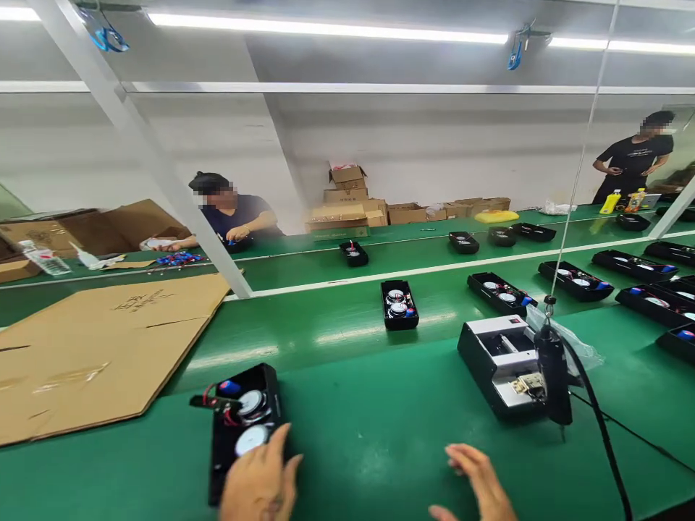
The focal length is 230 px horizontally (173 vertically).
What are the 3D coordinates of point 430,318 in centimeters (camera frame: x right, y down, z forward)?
(26.1, 24.5, 68.1)

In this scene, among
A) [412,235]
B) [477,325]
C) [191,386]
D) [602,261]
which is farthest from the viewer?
[412,235]

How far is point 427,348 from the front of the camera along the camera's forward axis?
558mm

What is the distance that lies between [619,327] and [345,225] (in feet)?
4.03

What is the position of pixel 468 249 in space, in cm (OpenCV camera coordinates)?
(61.4, -7.8, 106.7)

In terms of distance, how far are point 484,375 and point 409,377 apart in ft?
0.54

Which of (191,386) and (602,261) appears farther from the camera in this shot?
(602,261)

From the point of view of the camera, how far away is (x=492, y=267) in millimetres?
787

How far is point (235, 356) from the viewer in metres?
0.69

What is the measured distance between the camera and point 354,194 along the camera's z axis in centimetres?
279.4

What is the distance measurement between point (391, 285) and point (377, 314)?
0.448 ft

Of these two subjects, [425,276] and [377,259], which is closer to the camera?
[425,276]

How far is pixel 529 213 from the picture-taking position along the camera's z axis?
1.53 m

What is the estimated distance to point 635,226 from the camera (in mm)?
1051

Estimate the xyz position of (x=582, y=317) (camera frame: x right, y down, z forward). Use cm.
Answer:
(71.3, 23.4, 57.1)

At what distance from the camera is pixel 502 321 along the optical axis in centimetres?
43.2

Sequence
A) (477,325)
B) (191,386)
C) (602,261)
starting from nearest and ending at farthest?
1. (477,325)
2. (191,386)
3. (602,261)

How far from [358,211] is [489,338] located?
1295mm

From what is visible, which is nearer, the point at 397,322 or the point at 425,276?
the point at 397,322

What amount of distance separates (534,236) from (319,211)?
1.34 meters

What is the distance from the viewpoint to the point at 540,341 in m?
0.30

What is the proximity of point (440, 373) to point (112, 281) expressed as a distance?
1.59 m

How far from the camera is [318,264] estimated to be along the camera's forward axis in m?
1.22
